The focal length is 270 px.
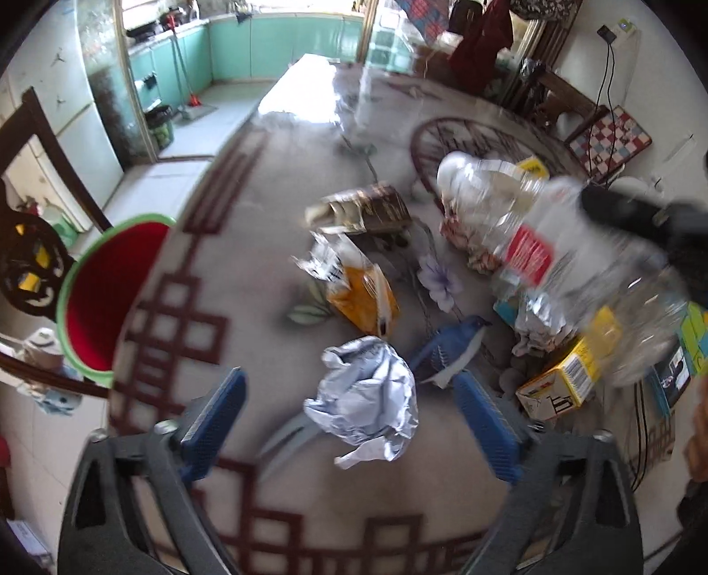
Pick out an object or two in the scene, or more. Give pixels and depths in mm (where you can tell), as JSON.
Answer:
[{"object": "crumpled paper ball", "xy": [367, 398], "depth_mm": 132}, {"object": "brown carton", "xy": [362, 208], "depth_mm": 208}, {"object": "orange wrapper", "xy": [362, 292], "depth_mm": 181}, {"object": "yellow box", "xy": [570, 370], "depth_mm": 137}, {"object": "clear bottle", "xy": [553, 248]}, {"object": "bin", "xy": [105, 292]}]

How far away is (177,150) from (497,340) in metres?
1.946

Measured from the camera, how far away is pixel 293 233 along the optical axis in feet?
0.746

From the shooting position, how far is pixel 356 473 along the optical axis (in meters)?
0.150

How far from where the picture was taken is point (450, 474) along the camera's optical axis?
0.154 metres

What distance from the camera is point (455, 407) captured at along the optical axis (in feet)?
0.586

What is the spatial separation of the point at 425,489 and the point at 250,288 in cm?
19.9

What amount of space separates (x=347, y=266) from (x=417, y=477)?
0.157 meters

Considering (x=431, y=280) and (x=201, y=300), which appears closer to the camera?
(x=201, y=300)

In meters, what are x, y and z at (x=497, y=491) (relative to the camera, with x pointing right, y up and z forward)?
(0.118, -0.160, 0.148)

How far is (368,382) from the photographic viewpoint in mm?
135

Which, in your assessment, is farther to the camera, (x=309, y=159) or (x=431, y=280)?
(x=309, y=159)

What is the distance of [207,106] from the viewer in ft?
5.219

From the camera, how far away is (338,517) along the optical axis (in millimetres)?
133

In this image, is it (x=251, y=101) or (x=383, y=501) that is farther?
(x=251, y=101)

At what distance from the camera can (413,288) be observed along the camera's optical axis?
220mm

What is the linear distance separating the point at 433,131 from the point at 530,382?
14.76 inches

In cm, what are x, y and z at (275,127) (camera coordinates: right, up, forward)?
(-9.8, 21.8, 30.5)
